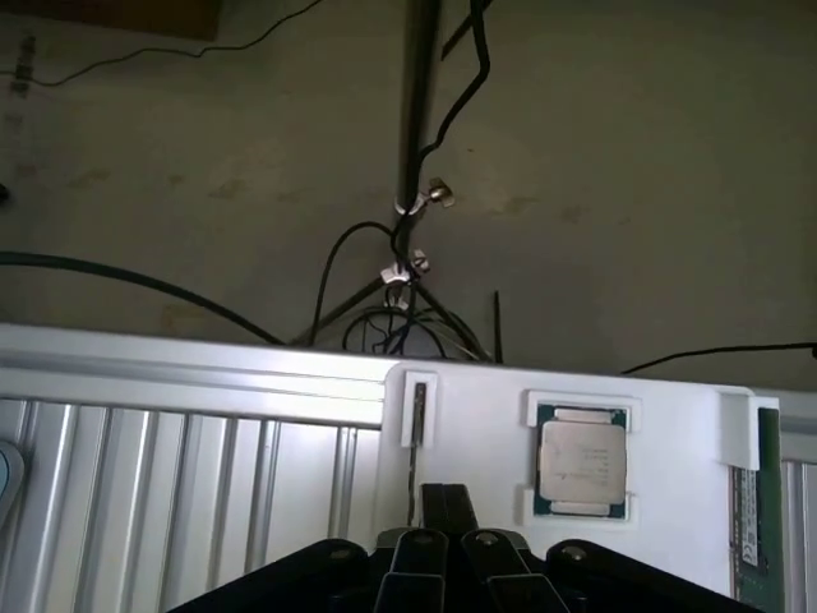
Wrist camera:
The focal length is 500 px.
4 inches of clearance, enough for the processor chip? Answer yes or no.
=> yes
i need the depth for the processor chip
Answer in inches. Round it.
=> around 10 inches
